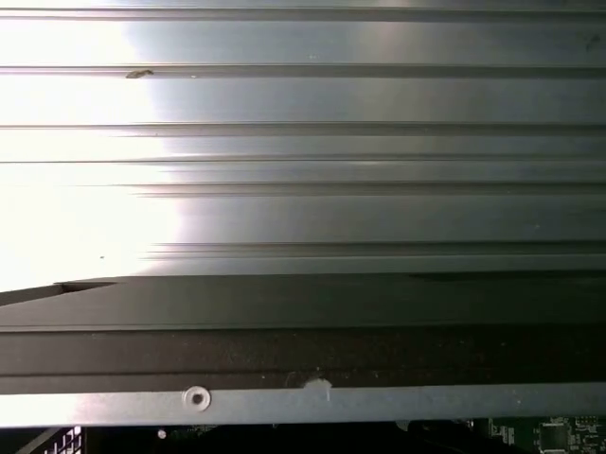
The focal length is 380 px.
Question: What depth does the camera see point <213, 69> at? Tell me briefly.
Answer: The camera is separated from point <213, 69> by 0.25 meters.

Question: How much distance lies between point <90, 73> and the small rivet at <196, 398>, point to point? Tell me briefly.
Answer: Point <90, 73> and the small rivet at <196, 398> are 0.26 meters apart.

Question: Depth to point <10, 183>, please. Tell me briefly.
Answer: From where the picture was taken, point <10, 183> is about 0.25 meters away.

